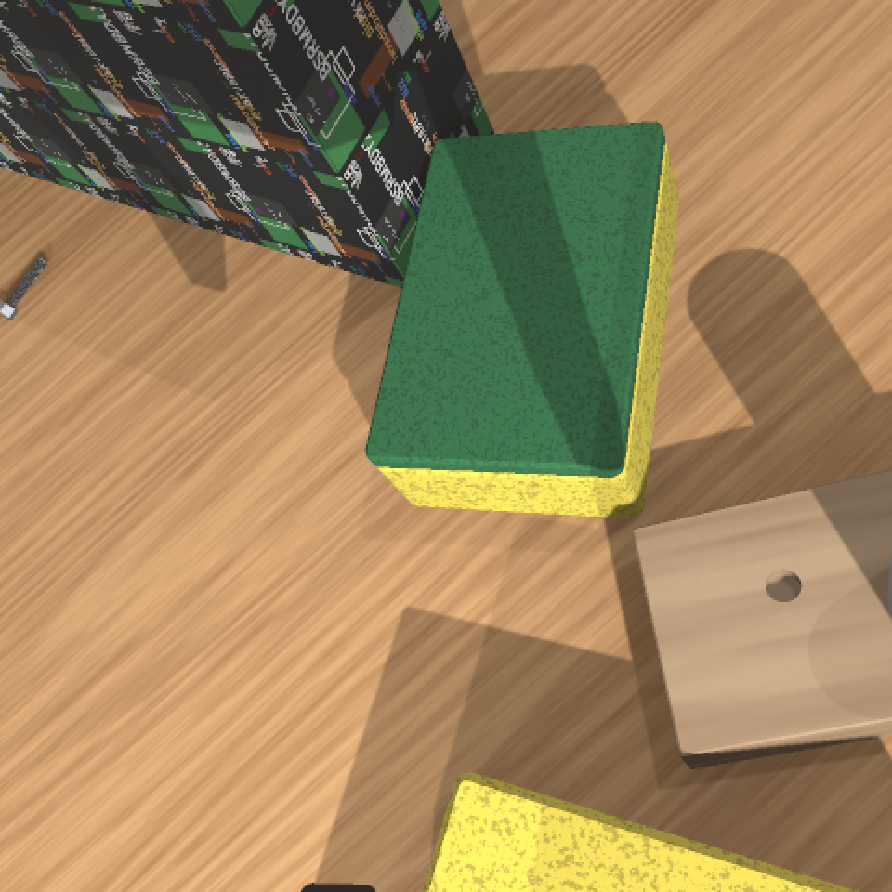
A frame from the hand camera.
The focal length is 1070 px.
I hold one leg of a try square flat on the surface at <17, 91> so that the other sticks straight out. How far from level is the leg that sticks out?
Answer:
0 deg.
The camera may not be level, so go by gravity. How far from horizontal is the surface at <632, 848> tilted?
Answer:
0 deg.
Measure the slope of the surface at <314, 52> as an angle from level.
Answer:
90 deg.
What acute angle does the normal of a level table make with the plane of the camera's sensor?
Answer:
59 deg.
